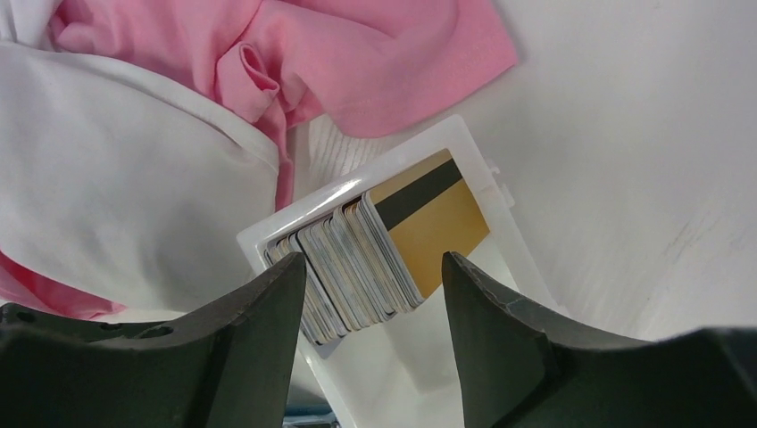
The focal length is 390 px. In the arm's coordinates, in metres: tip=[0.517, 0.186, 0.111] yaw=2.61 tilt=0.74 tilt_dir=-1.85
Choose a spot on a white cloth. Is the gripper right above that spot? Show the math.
White cloth: at (137, 169)
Going straight down, the gripper lands at: (383, 246)
Offset right in the image ~ -0.143 m
Offset up in the image ~ 0.031 m
Image right, in the arm's axes = (cos(yaw), sin(yaw)) = (cos(2.61), sin(2.61)) = (-0.862, 0.507)
Image up, in the arm's axes = (-sin(yaw), cos(yaw)) = (-0.507, -0.862)
Move = offset right * image right + offset up * image up = -0.143 * (-0.862, 0.507) + 0.031 * (-0.507, -0.862) = (0.108, -0.099) m
Goal = tip + move = (0.517, 0.186) + (0.108, -0.099) = (0.625, 0.087) m
Length of the move = sqrt(0.108**2 + (-0.099)**2) = 0.147 m
Lined up (within 0.02 m)? 0.147 >= 0.02, so no
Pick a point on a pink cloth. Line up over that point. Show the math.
Pink cloth: at (371, 61)
Going straight down, the gripper lands at: (383, 246)
Offset right in the image ~ -0.014 m
Offset up in the image ~ 0.086 m
Image right, in the arm's axes = (cos(yaw), sin(yaw)) = (cos(2.61), sin(2.61)) = (-0.862, 0.507)
Image up, in the arm's axes = (-sin(yaw), cos(yaw)) = (-0.507, -0.862)
Move = offset right * image right + offset up * image up = -0.014 * (-0.862, 0.507) + 0.086 * (-0.507, -0.862) = (-0.032, -0.081) m
Goal = tip + move = (0.517, 0.186) + (-0.032, -0.081) = (0.485, 0.105) m
Length of the move = sqrt((-0.032)**2 + (-0.081)**2) = 0.087 m
Lined up already (within 0.02 m)? 0.087 >= 0.02, so no
